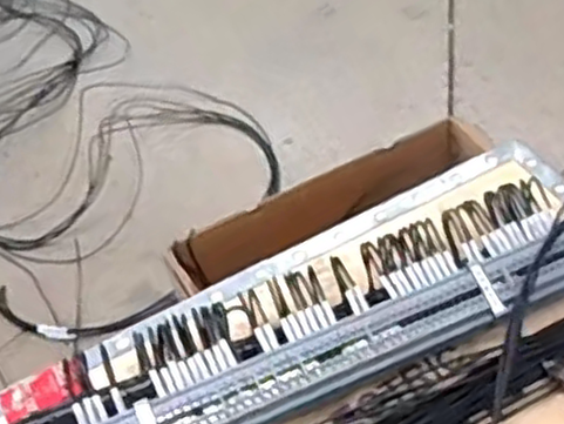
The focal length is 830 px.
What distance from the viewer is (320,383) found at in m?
0.574

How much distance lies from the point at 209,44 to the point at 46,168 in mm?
422

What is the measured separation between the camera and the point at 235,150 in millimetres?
1417

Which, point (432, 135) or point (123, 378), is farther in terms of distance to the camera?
point (432, 135)

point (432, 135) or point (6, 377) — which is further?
point (6, 377)

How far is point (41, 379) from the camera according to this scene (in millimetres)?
652

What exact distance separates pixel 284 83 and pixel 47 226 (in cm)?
50.2

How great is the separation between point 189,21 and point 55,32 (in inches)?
10.89

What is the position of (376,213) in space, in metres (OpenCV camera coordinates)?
(0.083, 0.001, 0.713)

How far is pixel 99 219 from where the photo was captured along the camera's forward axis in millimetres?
1334

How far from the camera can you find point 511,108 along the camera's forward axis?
1.420 meters

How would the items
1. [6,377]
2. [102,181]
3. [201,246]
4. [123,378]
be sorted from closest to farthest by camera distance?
[123,378]
[201,246]
[6,377]
[102,181]

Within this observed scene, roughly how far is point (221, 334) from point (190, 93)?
100.9cm

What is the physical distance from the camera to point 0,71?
1.712m

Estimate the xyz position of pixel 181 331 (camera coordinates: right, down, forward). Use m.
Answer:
(-0.070, 0.085, 0.603)

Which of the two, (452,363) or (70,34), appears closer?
(452,363)

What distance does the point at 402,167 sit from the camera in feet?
3.345

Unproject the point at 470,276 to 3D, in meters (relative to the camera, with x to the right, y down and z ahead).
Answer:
(0.137, 0.047, 0.589)

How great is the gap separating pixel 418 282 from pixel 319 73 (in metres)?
1.013

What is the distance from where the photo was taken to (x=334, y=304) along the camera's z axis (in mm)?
607

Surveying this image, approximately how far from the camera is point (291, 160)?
144.4 centimetres

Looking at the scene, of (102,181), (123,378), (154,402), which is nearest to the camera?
(154,402)

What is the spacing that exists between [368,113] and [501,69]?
261 millimetres
